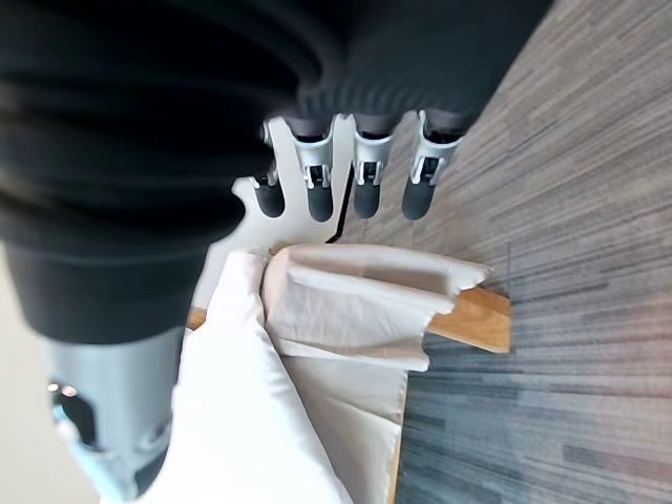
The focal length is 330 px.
Identify whichever of point [606, 66] and point [634, 284] lies farther from the camera. Tell me briefly. -> Point [606, 66].
Estimate the real-world distance between point [635, 38] and point [311, 132]. Give it in centimeters. Tell me briefly. -> Estimated: 88.2cm.
What's nearer the camera in this picture, point [311, 132] or point [584, 192]? Answer in a sentence. -> Point [311, 132] sits closer.
How far does the camera sit from point [342, 369], in centimeters? Tell me briefly. -> Close to 54.1cm.
How far away does point [366, 307] sit from the point where this was shot, in centimeters? Tell me briefly. -> Estimated at 58.0cm.
What's the distance to point [635, 38] from the camera position, in centimeters? Tell me briefly. -> Around 62.5cm.
Distance of point [366, 307] relative to point [606, 66], in centimeters? Tell me briefly. -> Around 69.6cm.
